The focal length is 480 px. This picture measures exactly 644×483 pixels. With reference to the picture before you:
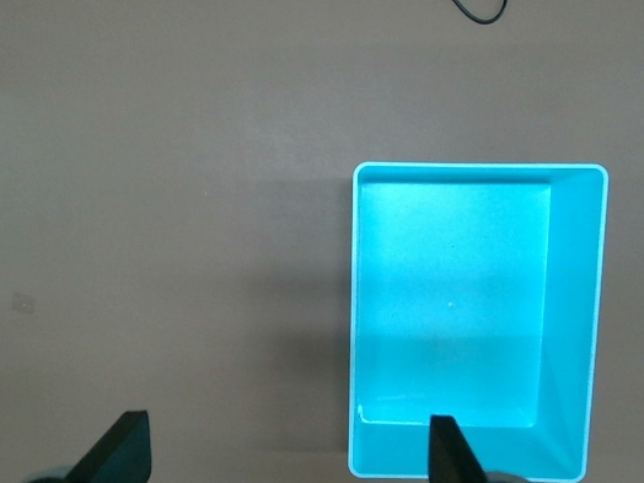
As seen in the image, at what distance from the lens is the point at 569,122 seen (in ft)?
1.77

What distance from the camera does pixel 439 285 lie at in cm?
56.0

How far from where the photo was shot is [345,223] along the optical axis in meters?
0.56

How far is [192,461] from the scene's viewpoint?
1.939ft

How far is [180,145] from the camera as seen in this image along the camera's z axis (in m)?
0.56

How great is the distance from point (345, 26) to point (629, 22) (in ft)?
1.03

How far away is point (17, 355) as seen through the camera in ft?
1.94

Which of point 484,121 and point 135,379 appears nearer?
point 484,121

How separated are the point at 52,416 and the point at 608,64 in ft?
2.59

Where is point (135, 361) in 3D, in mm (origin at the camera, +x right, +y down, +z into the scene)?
(-231, 149, 584)

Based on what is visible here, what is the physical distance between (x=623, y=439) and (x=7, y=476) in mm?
777

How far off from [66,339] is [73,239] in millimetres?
127

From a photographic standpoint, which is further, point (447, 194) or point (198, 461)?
point (198, 461)

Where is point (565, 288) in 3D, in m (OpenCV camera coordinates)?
(0.264, 0.051, 0.509)

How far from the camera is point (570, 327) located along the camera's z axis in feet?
1.63

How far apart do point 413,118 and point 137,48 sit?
33.0cm

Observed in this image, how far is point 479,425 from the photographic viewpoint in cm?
57.0

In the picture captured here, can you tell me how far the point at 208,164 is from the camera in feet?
1.84

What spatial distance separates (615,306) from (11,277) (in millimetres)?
730

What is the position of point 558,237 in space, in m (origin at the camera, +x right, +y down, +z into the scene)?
(0.264, -0.004, 0.526)
